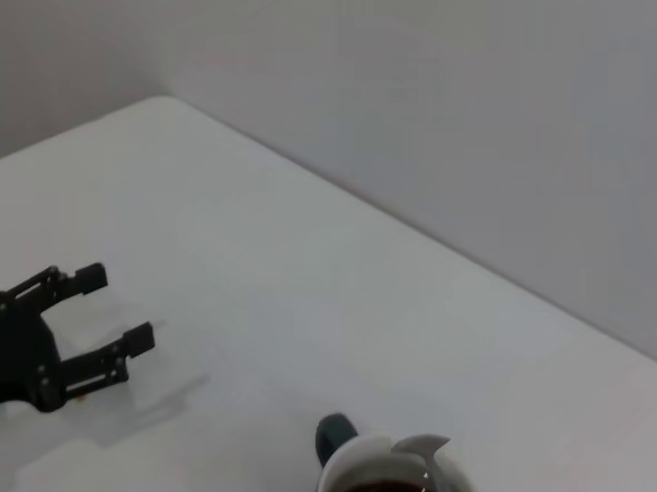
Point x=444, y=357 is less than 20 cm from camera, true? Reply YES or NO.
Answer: NO
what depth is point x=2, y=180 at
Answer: 66.9 cm
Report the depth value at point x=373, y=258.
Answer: 58.1 cm
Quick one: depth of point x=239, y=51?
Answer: 64.1 cm
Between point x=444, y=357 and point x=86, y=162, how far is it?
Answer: 41.5 cm
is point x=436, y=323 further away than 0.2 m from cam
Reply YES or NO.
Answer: YES
